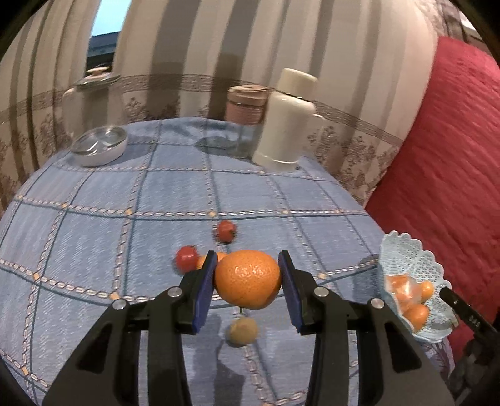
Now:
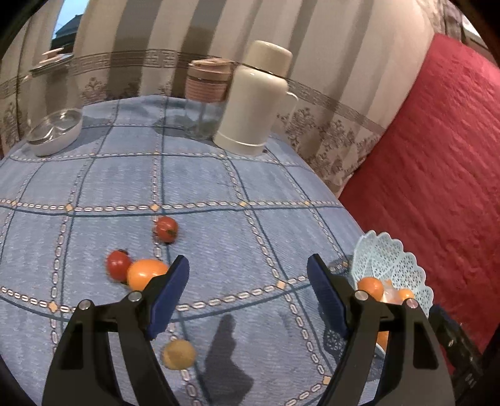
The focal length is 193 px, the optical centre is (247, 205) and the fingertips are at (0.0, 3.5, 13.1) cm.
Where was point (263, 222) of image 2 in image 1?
[304, 227]
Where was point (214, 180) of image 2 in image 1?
[259, 193]
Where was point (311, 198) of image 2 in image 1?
[341, 208]
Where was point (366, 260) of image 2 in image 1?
[390, 258]
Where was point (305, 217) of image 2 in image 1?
[337, 223]
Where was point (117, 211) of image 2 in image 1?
[177, 216]
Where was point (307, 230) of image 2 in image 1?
[340, 234]
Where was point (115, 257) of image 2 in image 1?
[186, 252]
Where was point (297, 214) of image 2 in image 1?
[331, 220]
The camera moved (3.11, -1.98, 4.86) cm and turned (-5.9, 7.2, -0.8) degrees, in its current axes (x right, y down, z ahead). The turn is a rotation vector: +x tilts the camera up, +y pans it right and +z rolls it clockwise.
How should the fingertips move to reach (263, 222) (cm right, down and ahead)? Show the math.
In image 1: (304, 227)
Lens distortion: too large to triangulate
Depth by eye ~ 27.1 cm
Right of the camera = (x - centre x) * depth / focal length = (263 - 247) * 27.1 / 193 = 2.2 cm
Down from the camera = (y - centre y) * depth / focal length = (222 - 205) * 27.1 / 193 = 2.4 cm
From the fingertips = (right, down, depth) - fingertips = (2.2, 2.4, 27.1) - (0.0, 3.5, 13.1) = (2.2, -1.1, 14.0) cm
Would closing now pinch that exact spot? no
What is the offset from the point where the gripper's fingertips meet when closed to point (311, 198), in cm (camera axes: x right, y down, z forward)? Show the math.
In image 1: (341, 208)
Lens distortion: small
With the camera's turn undone = (341, 208) rotated by (5.9, -7.2, 0.8) degrees = (313, 189)
Shift in y = 189 - 198 = -9 px, too small to triangulate
Depth by eye ~ 35.6 cm
Right of the camera ~ 12.2 cm
Down from the camera ~ -1.4 cm
From the fingertips = (right, down, depth) - fingertips = (12.2, -1.4, 35.6) - (0.0, 3.5, 13.1) = (12.2, -4.9, 22.5) cm
Would closing now pinch that exact spot? no
